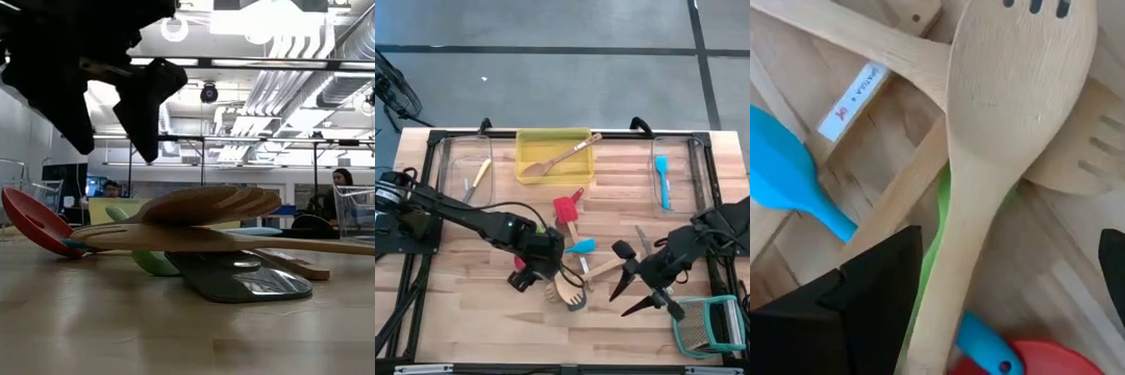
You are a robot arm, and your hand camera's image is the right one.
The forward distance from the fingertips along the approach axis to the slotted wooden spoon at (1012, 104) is 6 cm.
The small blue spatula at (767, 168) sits 13 cm from the gripper's fingertips.
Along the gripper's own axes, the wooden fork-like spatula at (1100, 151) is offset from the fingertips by 4 cm right, 2 cm up and 6 cm forward.
